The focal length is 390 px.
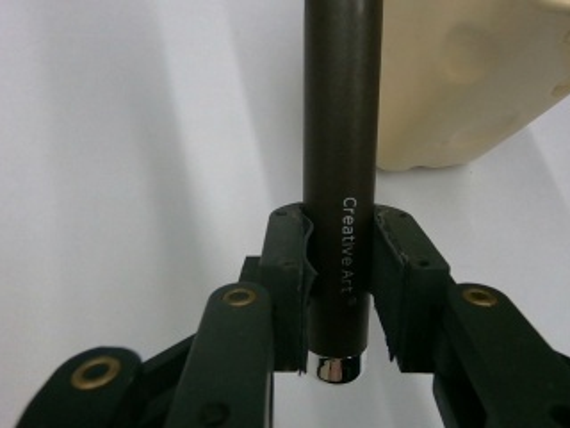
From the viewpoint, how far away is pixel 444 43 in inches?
4.87

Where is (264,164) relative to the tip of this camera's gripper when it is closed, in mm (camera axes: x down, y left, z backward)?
(-30, 24, -74)

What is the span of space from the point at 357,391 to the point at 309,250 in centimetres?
9.7

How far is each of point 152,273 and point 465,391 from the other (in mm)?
126

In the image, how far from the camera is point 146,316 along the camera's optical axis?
15.1 cm

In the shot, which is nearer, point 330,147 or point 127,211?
point 330,147

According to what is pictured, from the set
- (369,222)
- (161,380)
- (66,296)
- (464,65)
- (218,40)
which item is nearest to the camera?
(161,380)

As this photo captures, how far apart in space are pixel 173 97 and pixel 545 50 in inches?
6.03

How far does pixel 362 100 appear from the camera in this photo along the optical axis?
76mm

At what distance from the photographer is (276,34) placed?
218 mm

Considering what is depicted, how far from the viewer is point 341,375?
0.299 ft

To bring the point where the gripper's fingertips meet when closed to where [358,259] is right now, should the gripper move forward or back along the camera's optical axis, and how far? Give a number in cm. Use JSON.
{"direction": "back", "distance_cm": 2.4}

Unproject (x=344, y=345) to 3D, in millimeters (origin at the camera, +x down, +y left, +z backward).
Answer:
(31, -14, -90)

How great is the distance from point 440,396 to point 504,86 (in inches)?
4.41

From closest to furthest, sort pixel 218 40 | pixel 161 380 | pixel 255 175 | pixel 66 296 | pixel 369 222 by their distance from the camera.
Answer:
pixel 161 380 < pixel 369 222 < pixel 66 296 < pixel 255 175 < pixel 218 40

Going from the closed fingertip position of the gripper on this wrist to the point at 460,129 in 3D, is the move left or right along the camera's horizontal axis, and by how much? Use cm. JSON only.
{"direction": "right", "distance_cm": 5.8}

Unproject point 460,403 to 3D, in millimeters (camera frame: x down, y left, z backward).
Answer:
(31, -29, -61)

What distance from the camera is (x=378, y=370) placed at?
163 millimetres

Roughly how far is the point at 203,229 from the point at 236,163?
0.117ft

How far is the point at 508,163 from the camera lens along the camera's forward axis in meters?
0.223

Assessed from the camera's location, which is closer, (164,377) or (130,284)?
(164,377)

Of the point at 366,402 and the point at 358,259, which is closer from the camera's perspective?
the point at 358,259

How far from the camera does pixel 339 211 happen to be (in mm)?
84

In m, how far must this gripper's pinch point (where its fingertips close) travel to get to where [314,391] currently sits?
0.077

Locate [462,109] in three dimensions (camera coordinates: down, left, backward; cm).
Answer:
(-3.9, -6.7, -14.2)

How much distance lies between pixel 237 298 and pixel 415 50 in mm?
113

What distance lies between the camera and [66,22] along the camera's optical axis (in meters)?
0.190
